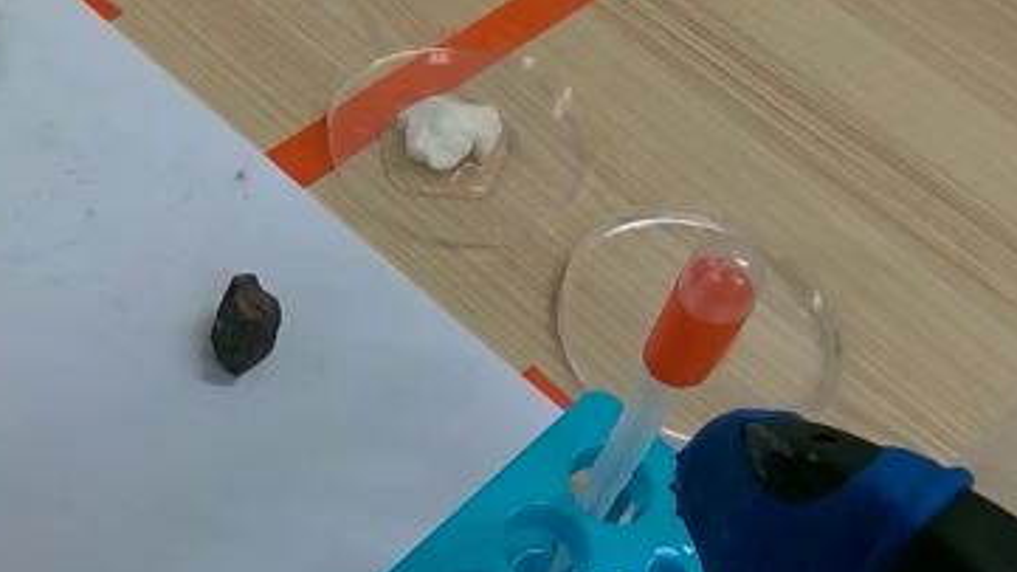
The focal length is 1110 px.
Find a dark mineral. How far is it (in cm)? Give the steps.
Position in the image: (246, 325)
Endpoints: (231, 372), (260, 284)
Span in the image = sqrt((260 - 231)**2 + (372 - 284)**2) = 93 px
Physical span ~ 2.7 cm
Depth = focal length * physical span / span in the image = 1110 * 2.7 / 93 = 32.2 cm
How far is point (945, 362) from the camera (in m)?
0.36
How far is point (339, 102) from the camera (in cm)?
38.5
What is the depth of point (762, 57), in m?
0.42
